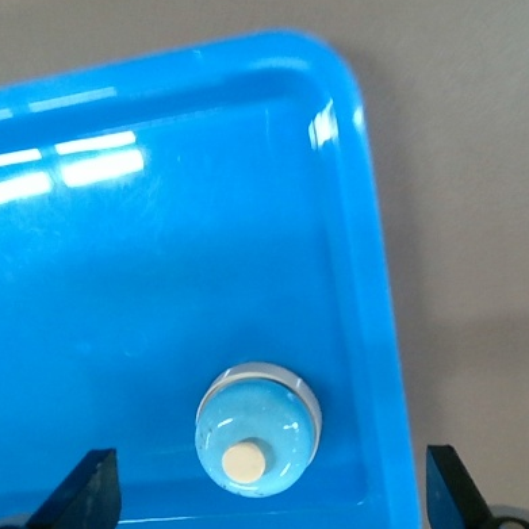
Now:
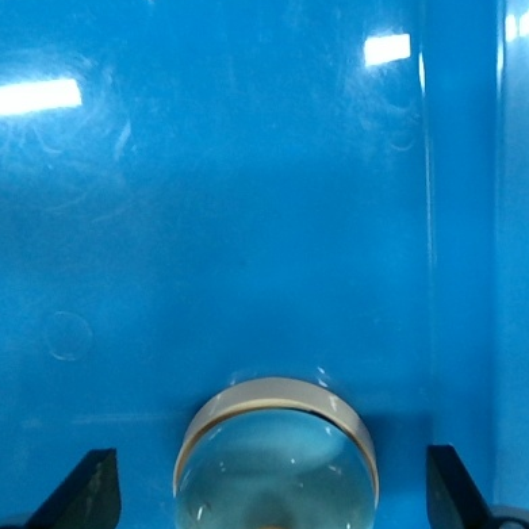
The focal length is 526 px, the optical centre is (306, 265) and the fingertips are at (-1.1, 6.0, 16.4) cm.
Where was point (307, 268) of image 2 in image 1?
[267, 293]
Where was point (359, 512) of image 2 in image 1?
[300, 439]
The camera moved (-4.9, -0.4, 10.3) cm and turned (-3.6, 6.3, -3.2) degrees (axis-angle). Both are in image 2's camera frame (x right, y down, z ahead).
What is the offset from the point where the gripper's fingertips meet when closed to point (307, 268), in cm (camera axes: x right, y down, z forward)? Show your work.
Match in image 1: (267, 293)
Lens distortion: small
With the camera's turn undone = (267, 293) rotated by (3.6, -6.3, 3.2) degrees = (208, 256)
Shift in x = 208 - 307 = -99 px
Pixels from centre = 208 - 306 = -98 px
Depth = (focal length * move right - pixels from centre * move ahead) / shift = (526 * (-4.9) - (-98) * 10.3) / (-99) = (-2577.4 - (-1009.4)) / (-99) = -1568 / (-99) = 15.8 cm
Right of the camera = (x - centre x) * depth / focal length = (307 - 306) * 15.8 / 526 = 0.0 cm
Down from the camera = (y - centre y) * depth / focal length = (268 - 265) * 15.8 / 526 = 0.1 cm
Offset = (right, down, depth) - fingertips = (0.0, 0.1, 15.8) - (-1.1, 6.0, 16.4) = (1.1, -5.9, -0.6) cm
Is that point where the fingertips would close? no
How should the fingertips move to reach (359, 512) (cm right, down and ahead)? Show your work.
Match in image 1: (300, 439)
Lens distortion: small
With the camera's turn undone = (300, 439) rotated by (3.6, -6.3, 3.2) degrees = (234, 402)
Shift in x = 234 - 359 = -125 px
Pixels from centre = 234 - 306 = -72 px
Depth = (focal length * move right - pixels from centre * move ahead) / shift = (526 * (-4.9) - (-72) * 10.3) / (-125) = (-2577.4 - (-741.6)) / (-125) = -1835.8 / (-125) = 14.7 cm
Right of the camera = (x - centre x) * depth / focal length = (359 - 306) * 14.7 / 526 = 1.5 cm
Down from the camera = (y - centre y) * depth / focal length = (512 - 265) * 14.7 / 526 = 6.9 cm
Offset = (right, down, depth) - fingertips = (1.5, 6.9, 14.7) - (-1.1, 6.0, 16.4) = (2.6, 0.9, -1.7) cm
Is that point where the fingertips would close? maybe
